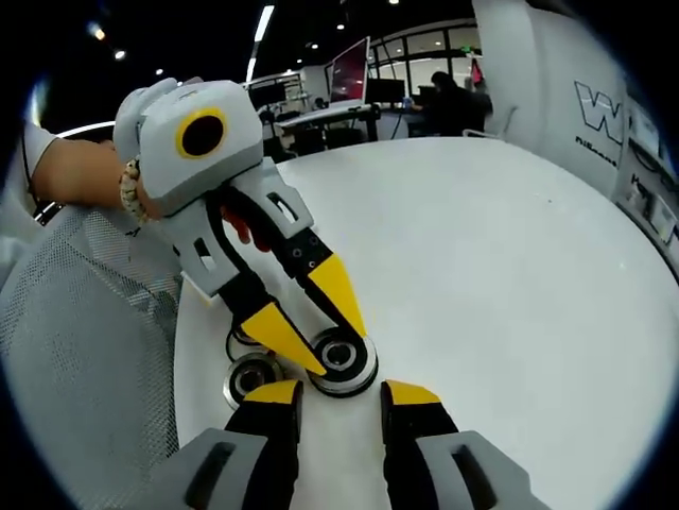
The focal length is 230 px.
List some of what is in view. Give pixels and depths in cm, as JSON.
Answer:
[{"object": "metal wheel", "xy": [343, 358], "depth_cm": 12.1}]

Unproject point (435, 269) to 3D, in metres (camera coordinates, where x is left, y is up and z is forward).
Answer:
(-0.081, 0.002, 0.183)

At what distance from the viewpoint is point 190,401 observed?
116 mm

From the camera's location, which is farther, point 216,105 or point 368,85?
point 368,85

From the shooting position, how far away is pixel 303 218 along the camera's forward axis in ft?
0.41

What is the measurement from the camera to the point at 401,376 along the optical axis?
0.403 feet

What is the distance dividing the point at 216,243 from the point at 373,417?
12.7 cm

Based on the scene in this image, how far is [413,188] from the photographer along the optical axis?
30.9cm

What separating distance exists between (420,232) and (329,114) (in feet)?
1.62

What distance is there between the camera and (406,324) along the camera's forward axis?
149mm

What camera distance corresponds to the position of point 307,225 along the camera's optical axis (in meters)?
0.12

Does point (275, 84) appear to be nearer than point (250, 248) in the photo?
No

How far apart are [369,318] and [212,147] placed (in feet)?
0.47

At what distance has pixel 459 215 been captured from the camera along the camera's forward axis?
244 mm

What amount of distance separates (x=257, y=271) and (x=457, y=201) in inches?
10.57

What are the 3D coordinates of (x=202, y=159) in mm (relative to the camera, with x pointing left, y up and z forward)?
(67, 54, 82)

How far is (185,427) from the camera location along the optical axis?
100 mm

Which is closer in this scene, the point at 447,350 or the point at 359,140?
the point at 447,350
